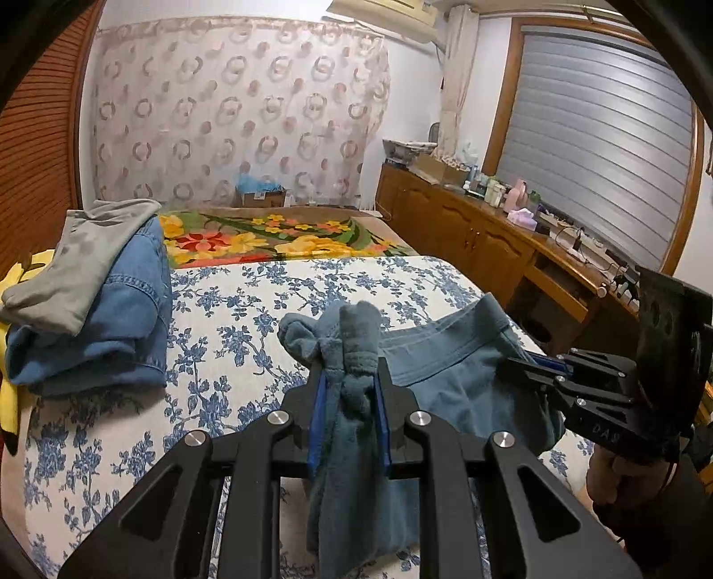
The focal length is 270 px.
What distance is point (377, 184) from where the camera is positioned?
87.11 inches

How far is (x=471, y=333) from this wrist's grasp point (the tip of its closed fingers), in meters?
0.09

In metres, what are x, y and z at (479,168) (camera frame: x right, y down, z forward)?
(0.961, -0.973, 1.713)

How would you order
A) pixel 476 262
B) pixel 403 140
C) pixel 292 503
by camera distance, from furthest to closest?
pixel 403 140 → pixel 476 262 → pixel 292 503

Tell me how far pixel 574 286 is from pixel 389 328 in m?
1.20

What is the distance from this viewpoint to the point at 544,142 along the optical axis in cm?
124.4

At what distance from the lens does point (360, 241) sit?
48.23 inches

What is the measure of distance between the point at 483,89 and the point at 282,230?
1867mm

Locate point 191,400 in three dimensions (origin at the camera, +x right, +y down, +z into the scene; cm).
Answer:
(-14.0, 8.9, 20.3)

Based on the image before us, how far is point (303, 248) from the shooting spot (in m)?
1.04

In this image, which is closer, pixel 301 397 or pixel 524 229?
pixel 301 397

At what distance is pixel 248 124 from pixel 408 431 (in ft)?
6.78

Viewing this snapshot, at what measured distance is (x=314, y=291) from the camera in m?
0.37

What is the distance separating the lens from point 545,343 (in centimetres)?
129.0

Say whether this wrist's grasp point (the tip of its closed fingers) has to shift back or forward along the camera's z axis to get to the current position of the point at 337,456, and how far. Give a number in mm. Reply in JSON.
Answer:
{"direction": "back", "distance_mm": 40}

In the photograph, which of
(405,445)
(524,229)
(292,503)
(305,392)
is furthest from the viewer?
(524,229)

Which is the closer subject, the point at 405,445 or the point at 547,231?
the point at 405,445

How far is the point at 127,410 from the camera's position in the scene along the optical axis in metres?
0.17

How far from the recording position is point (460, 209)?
1.51 meters

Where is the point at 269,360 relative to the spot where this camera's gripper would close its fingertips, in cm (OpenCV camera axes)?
(-7.9, 2.6, 13.2)

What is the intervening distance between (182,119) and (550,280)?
2379 millimetres

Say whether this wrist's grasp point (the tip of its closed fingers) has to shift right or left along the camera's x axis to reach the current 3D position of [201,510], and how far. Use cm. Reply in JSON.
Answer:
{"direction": "left", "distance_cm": 3.6}

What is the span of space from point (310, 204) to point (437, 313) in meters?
1.89

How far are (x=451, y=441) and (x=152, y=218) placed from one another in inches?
13.69

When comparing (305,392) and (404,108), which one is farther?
(404,108)

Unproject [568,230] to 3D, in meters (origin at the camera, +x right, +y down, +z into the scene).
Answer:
(1.265, -0.400, 1.189)

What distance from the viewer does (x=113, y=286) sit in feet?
0.53
